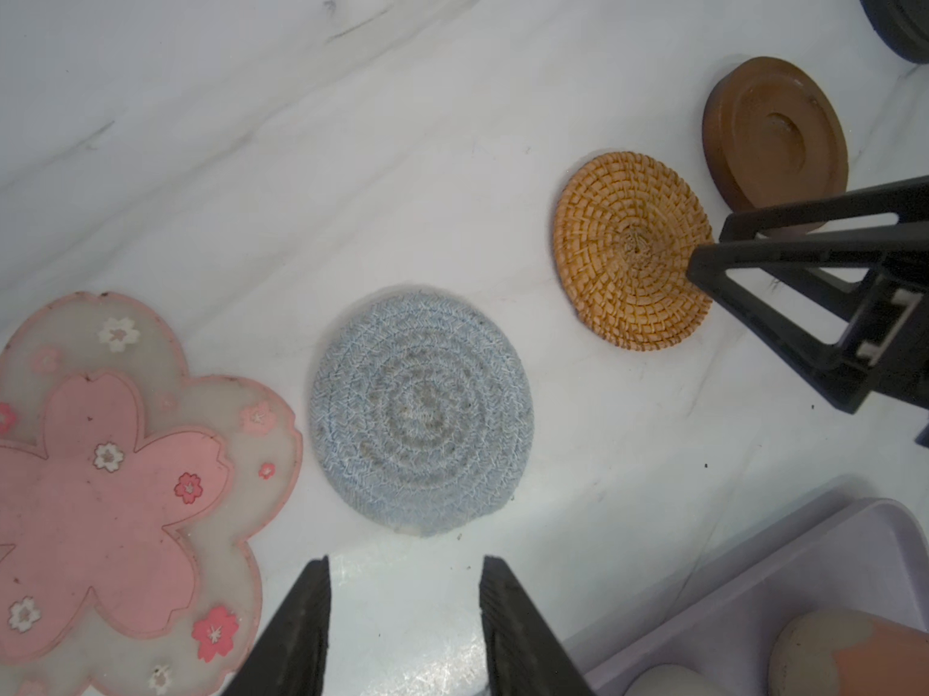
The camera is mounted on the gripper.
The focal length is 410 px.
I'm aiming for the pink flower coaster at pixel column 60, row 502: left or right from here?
left

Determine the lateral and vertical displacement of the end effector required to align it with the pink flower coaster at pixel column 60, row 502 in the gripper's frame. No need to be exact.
13 cm left; 3 cm down

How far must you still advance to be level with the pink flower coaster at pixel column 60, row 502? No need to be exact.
5 cm

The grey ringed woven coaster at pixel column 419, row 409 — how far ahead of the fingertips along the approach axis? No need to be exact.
9 cm

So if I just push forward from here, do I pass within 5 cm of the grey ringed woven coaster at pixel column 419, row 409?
yes

